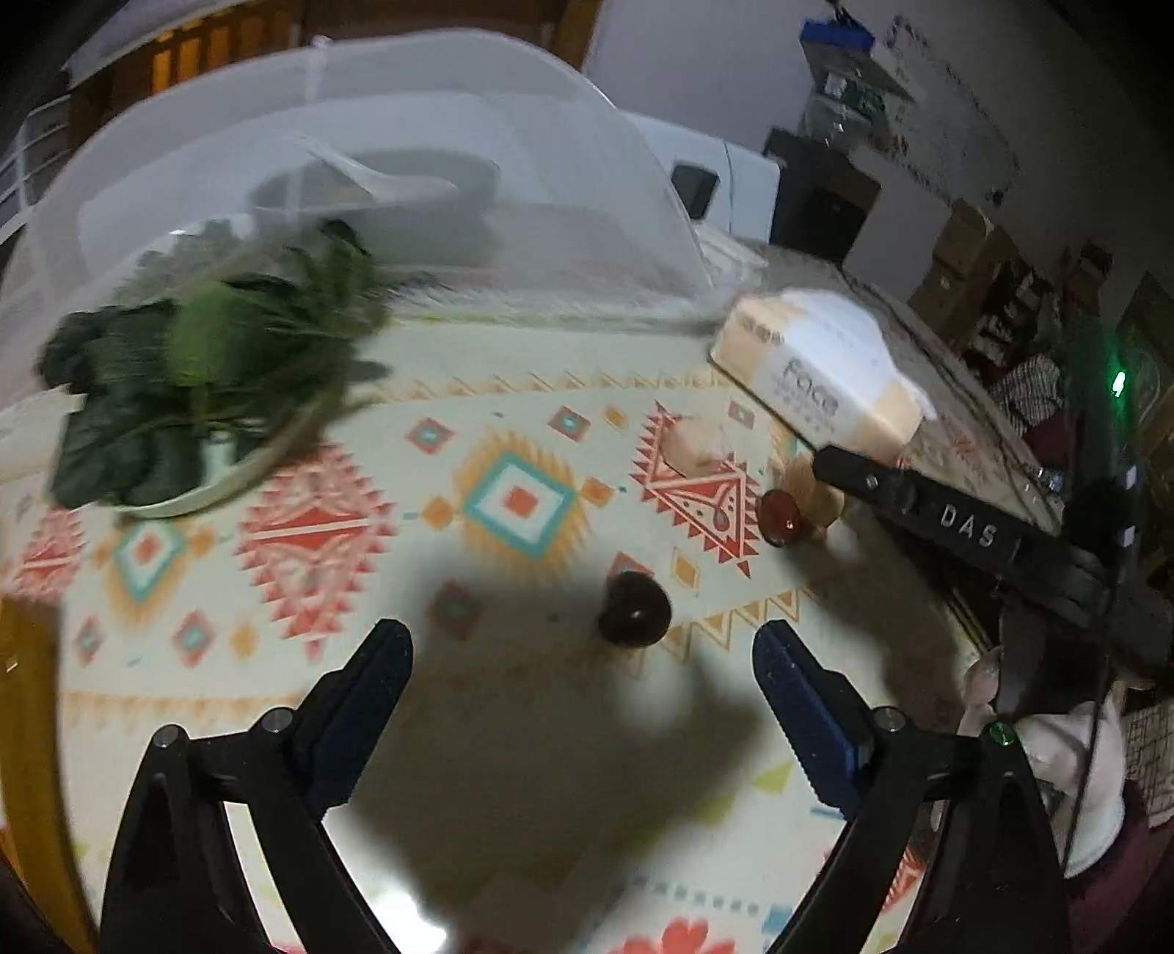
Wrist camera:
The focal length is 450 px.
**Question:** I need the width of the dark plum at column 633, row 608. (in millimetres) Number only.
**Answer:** 26

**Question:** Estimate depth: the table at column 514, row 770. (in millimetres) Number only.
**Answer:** 130

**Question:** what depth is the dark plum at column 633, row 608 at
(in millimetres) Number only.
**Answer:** 152

